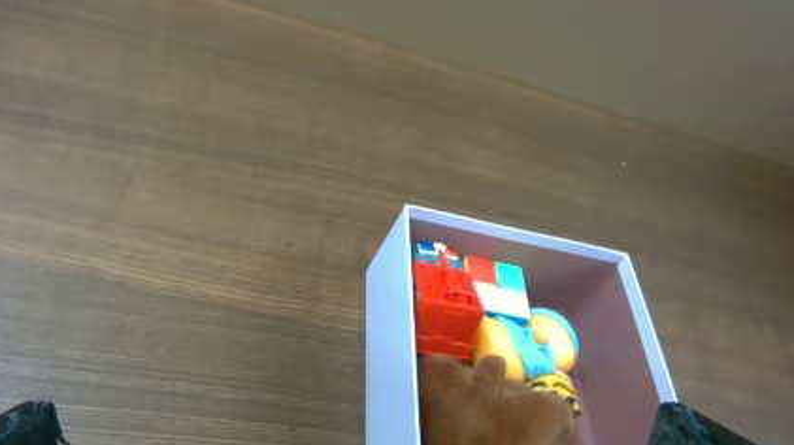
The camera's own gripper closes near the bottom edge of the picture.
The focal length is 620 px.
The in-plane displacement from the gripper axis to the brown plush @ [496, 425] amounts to 3.3 in right and 7.9 in down.
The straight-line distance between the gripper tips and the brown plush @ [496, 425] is 11.7 in.
